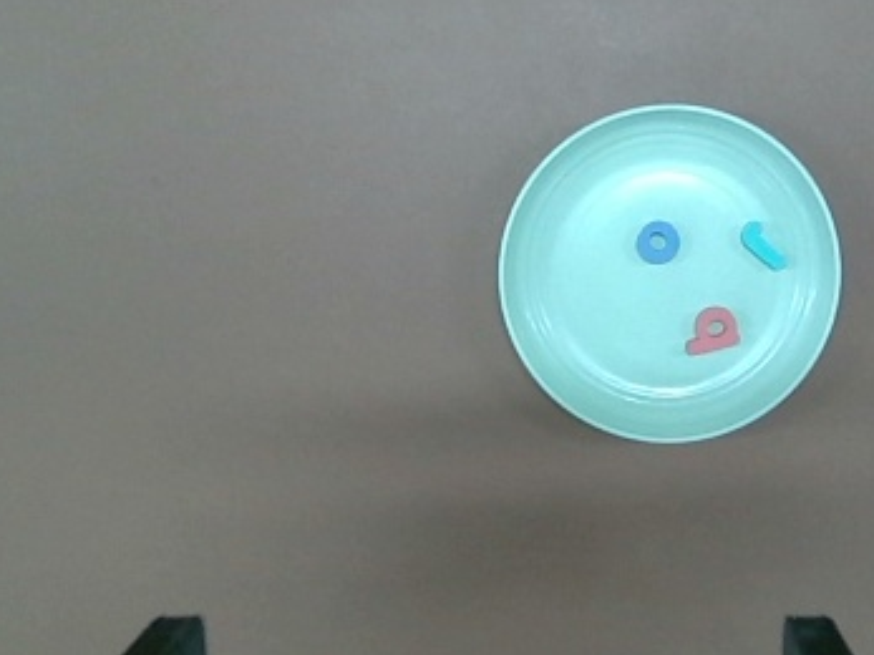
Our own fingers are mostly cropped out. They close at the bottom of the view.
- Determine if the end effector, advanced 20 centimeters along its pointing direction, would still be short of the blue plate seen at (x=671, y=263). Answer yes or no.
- Yes.
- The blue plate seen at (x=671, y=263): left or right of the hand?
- Right.
